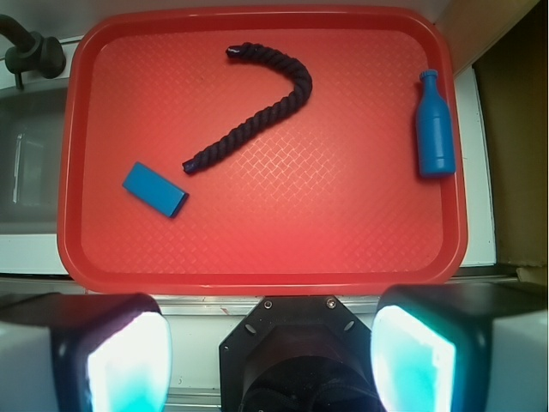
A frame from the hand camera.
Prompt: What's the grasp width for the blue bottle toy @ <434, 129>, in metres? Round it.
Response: around 0.04 metres

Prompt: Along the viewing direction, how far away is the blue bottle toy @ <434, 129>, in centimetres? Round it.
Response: around 28 centimetres

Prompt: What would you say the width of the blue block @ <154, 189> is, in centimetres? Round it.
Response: around 3 centimetres

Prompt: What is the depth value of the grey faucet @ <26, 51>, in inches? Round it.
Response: around 11 inches

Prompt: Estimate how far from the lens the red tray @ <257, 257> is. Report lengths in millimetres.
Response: around 298 millimetres

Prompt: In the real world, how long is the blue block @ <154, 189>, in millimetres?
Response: around 65 millimetres

